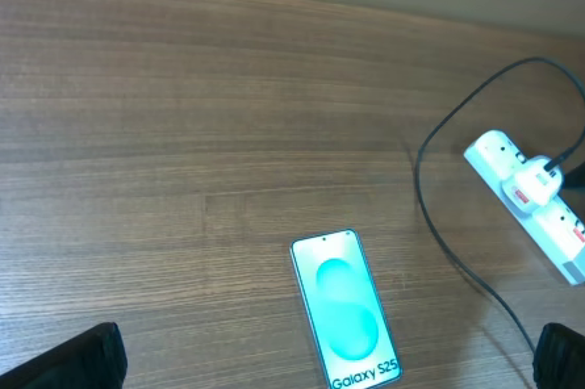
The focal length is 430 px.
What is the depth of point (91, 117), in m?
0.41
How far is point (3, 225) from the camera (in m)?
0.35
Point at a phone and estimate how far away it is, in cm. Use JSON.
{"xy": [355, 347], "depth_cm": 38.5}
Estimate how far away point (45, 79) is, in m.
0.41
